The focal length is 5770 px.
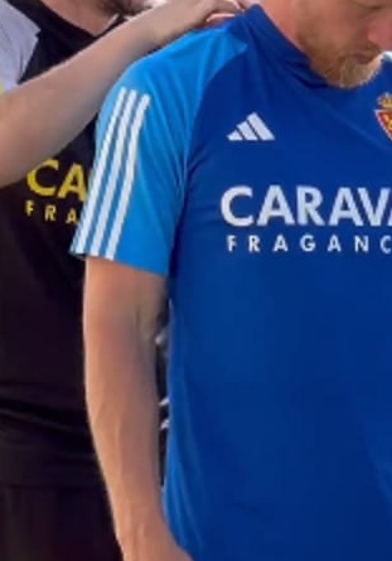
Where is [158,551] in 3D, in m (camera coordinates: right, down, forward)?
(-0.05, 0.37, 7.87)

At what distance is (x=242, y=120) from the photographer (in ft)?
26.3

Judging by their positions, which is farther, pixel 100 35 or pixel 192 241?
pixel 100 35

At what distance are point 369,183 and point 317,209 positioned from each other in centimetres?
12

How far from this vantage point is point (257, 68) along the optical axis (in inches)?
318

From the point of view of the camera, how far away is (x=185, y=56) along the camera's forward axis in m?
8.11

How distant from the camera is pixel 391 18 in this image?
7.99m

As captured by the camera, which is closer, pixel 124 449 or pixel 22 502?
pixel 124 449

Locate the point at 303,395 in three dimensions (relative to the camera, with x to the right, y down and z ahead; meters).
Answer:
(0.15, 0.16, 8.07)

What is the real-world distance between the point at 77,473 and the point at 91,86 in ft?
3.07

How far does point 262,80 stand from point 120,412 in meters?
0.51

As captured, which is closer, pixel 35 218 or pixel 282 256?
pixel 282 256

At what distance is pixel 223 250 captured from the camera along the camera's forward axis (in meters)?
8.02

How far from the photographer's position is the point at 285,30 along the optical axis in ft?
26.7

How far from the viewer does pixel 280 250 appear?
801 centimetres

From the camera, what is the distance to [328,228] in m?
8.04

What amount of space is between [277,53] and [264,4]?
0.14m

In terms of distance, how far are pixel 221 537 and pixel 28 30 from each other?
1878 mm

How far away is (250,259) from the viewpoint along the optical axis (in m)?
8.02

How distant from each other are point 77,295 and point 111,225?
1.69 m

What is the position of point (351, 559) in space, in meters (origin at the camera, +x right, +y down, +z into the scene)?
(0.22, 0.39, 8.14)
